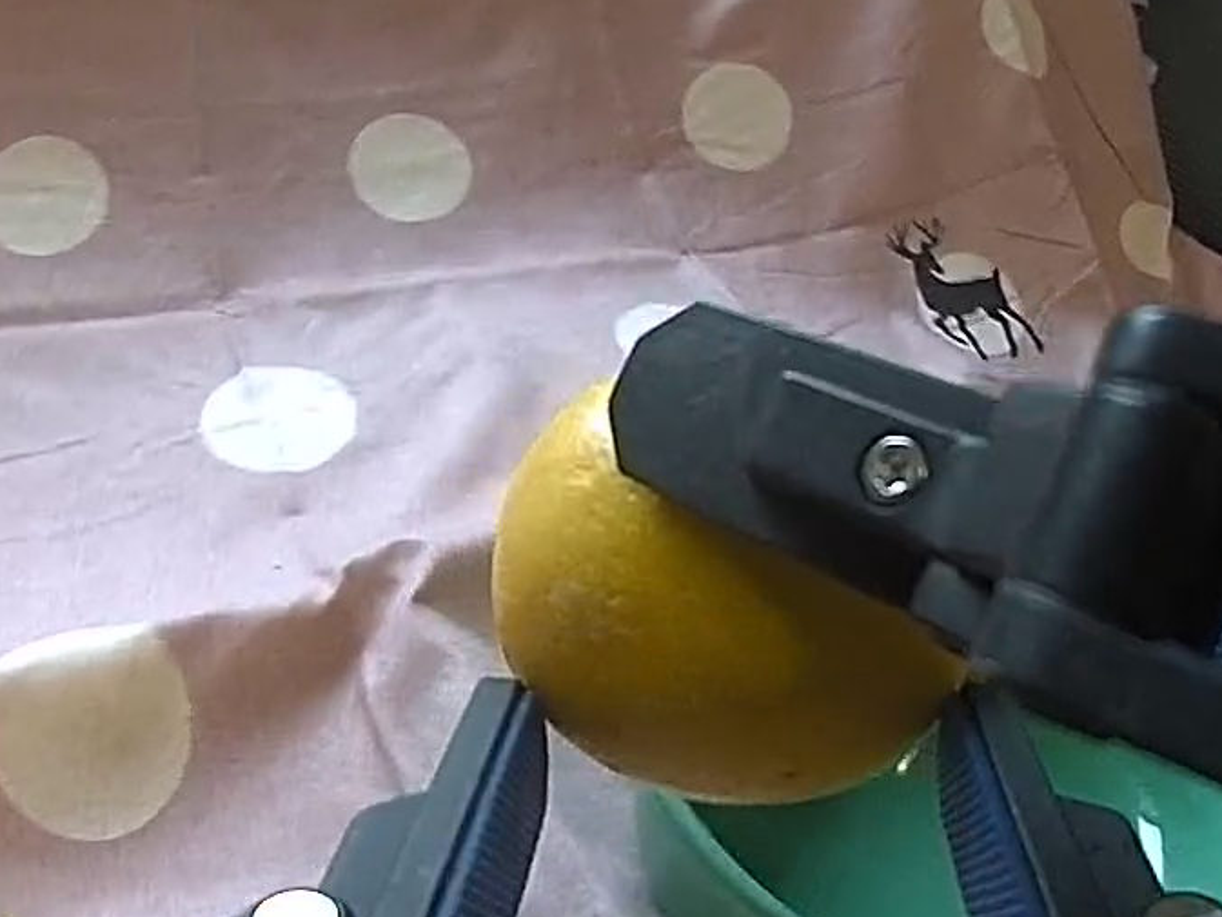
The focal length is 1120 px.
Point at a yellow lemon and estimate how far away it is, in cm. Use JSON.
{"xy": [718, 670], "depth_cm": 10.6}
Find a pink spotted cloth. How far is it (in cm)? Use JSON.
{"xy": [184, 204], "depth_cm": 49.0}
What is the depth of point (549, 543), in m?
0.112
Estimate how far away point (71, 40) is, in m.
0.472
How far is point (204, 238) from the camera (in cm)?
48.8
